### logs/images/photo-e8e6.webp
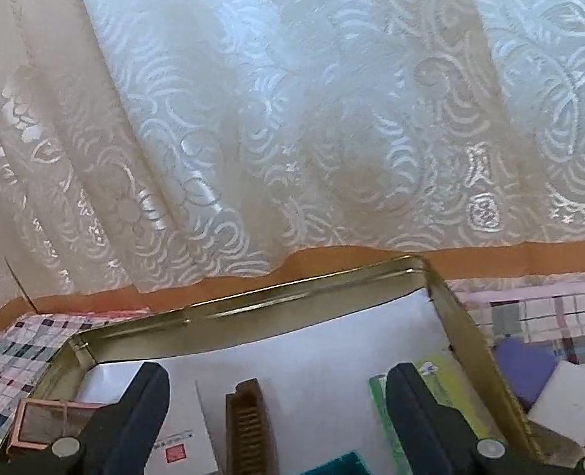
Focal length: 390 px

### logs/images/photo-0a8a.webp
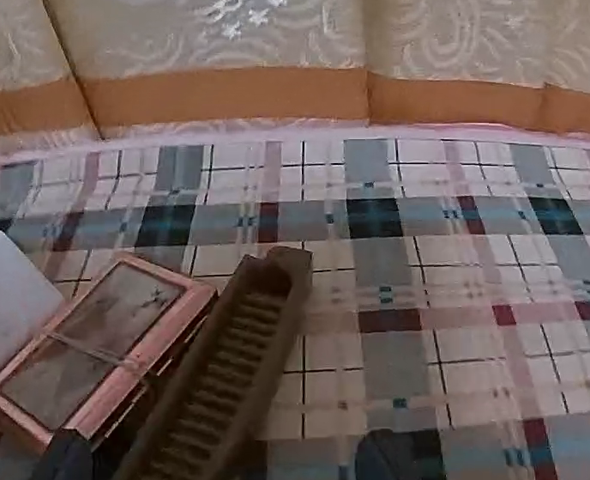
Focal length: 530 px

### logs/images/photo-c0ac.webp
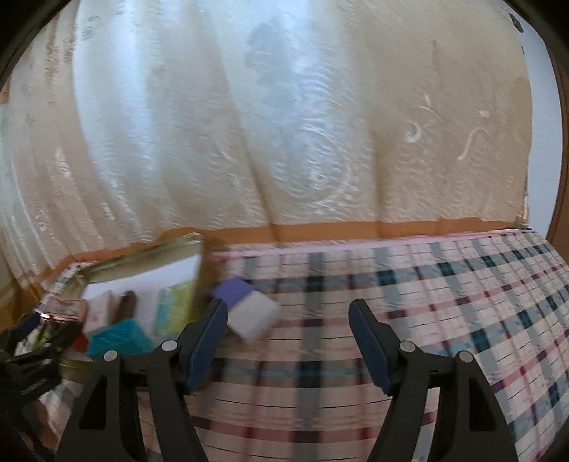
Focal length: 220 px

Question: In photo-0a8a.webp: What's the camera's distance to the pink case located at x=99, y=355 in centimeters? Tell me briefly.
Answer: 14.2 cm or so.

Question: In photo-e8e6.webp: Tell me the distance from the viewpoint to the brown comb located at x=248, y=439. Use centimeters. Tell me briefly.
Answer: The depth is 19.3 cm.

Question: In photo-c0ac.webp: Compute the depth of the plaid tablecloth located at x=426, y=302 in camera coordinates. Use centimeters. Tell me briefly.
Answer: Close to 19.0 cm.

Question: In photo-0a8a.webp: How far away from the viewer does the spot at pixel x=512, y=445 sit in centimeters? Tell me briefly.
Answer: It's 13.7 cm away.

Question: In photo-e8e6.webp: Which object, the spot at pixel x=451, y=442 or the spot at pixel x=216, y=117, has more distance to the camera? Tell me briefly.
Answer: The spot at pixel x=216, y=117, it's more distant.

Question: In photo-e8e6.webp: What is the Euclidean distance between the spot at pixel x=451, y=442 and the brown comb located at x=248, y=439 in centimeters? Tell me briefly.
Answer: The distance is about 15.0 cm.

